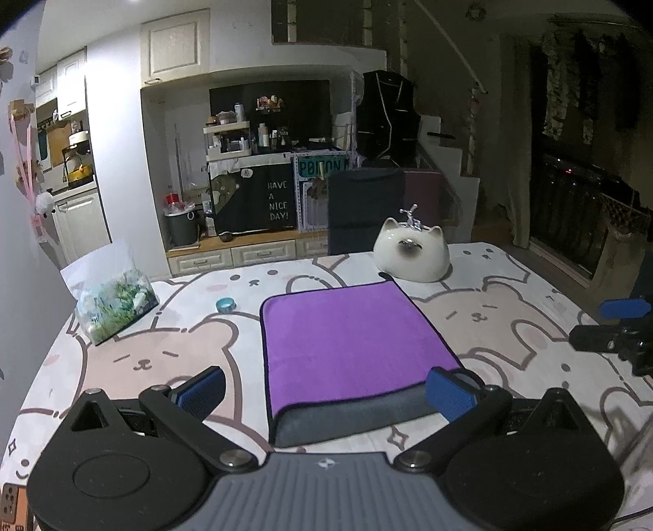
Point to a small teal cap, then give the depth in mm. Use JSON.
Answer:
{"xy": [225, 304], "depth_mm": 581}

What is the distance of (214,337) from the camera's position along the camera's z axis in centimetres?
51.4

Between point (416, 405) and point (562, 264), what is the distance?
2872mm

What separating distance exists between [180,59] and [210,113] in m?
0.64

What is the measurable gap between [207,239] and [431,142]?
1.90 metres

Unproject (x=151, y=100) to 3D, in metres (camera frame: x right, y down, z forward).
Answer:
(-1.264, -1.438, 1.597)

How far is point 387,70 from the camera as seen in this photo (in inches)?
66.22

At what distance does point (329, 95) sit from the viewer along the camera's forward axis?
208.8 centimetres

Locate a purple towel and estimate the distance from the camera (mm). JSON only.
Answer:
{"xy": [351, 339], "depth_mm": 501}

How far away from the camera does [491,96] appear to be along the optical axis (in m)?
2.23

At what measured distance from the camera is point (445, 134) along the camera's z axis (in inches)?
78.85

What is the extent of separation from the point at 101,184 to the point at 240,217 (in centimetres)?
112.7

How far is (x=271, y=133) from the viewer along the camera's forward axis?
6.298ft

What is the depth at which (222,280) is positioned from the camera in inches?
26.83

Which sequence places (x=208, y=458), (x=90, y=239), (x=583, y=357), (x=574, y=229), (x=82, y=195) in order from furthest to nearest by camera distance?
(x=574, y=229)
(x=90, y=239)
(x=82, y=195)
(x=583, y=357)
(x=208, y=458)

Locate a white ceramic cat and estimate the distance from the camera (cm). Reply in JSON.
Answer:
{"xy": [412, 253], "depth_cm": 63.2}

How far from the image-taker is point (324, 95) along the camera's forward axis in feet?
6.83

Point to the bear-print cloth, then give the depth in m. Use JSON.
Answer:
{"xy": [163, 360], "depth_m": 0.460}

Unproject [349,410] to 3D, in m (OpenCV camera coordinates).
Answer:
(0.031, 0.141, 0.367)

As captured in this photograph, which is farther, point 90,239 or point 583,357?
point 90,239

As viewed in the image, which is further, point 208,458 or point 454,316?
point 454,316
